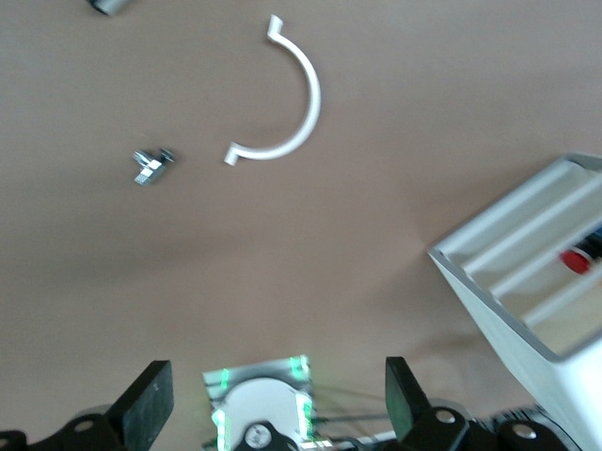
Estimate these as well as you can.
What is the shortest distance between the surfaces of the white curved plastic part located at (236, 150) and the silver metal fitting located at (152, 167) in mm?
69
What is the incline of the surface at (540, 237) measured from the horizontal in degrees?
74
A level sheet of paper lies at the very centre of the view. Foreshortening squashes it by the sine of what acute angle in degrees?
67
